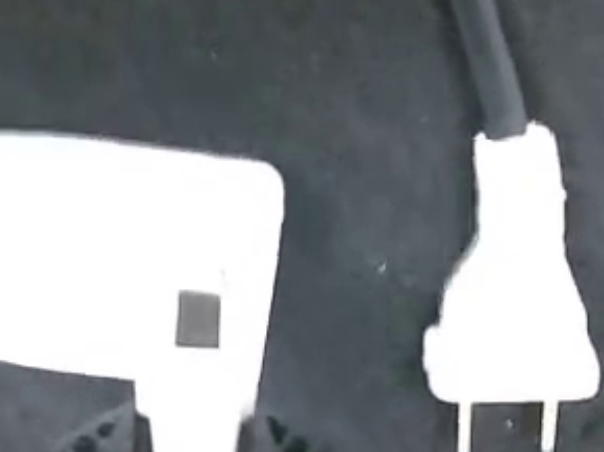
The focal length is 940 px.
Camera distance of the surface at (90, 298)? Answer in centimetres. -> roughly 12.1 cm
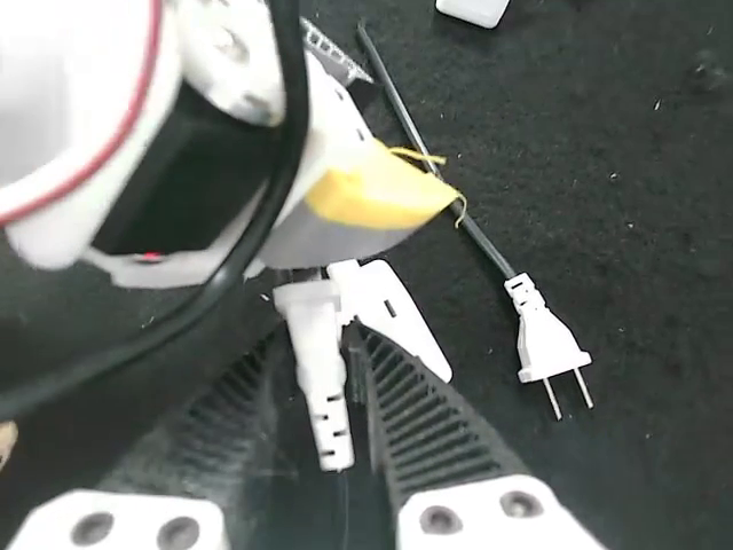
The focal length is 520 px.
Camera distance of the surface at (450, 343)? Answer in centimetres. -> roughly 19.5 cm
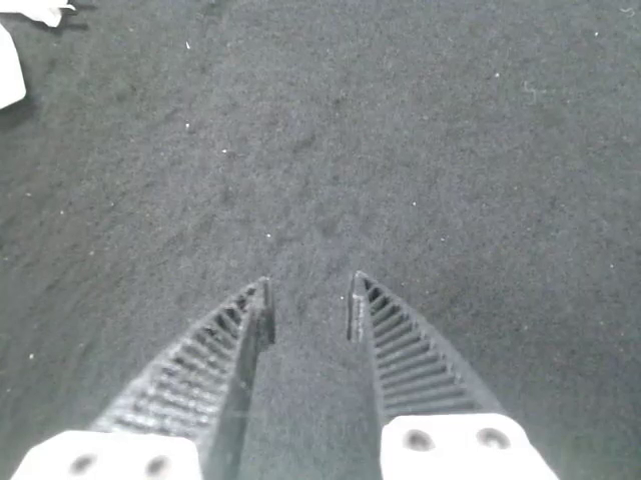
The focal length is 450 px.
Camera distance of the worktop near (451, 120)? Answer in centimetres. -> roughly 18.9 cm
